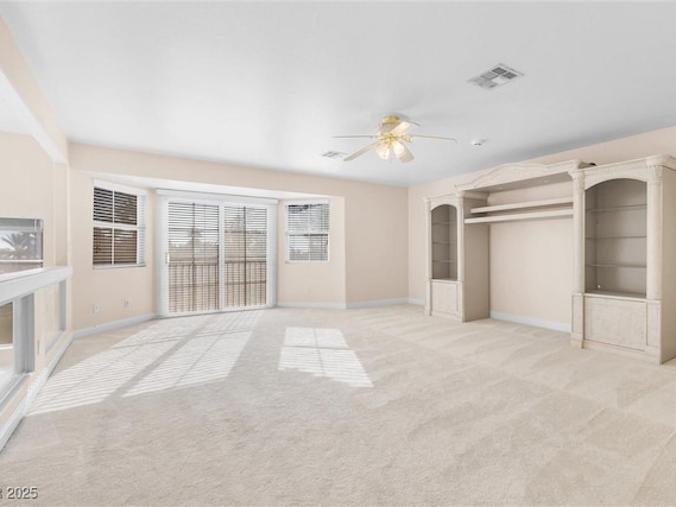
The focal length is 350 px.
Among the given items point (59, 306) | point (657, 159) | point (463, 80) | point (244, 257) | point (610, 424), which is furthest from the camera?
point (244, 257)

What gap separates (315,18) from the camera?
217 centimetres

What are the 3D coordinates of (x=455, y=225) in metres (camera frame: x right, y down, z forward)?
(2.19, -0.53, 6.49)

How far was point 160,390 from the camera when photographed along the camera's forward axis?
3043 mm

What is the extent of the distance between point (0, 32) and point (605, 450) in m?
4.37

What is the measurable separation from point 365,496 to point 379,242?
19.4ft

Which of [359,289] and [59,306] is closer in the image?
[59,306]

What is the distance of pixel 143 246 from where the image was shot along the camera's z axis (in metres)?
6.00

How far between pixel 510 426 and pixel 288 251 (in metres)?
5.59

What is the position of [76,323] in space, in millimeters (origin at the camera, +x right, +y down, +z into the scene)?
(-3452, 928, 4804)

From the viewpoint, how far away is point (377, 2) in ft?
6.65

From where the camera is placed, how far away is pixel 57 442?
224cm

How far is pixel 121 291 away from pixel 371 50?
5.06m

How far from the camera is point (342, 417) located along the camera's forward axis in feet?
8.18

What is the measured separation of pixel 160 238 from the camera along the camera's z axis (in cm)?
616

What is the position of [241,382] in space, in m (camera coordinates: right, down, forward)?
(-0.86, 1.16, 3.19)

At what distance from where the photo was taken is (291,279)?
7301 mm

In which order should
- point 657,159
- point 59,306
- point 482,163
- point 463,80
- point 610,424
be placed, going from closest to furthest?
point 610,424, point 463,80, point 657,159, point 59,306, point 482,163

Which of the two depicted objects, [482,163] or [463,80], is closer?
[463,80]

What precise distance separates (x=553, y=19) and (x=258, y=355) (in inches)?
153

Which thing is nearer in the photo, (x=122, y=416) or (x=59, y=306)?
(x=122, y=416)

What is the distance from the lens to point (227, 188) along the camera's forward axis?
602 centimetres

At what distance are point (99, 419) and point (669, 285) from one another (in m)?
5.40
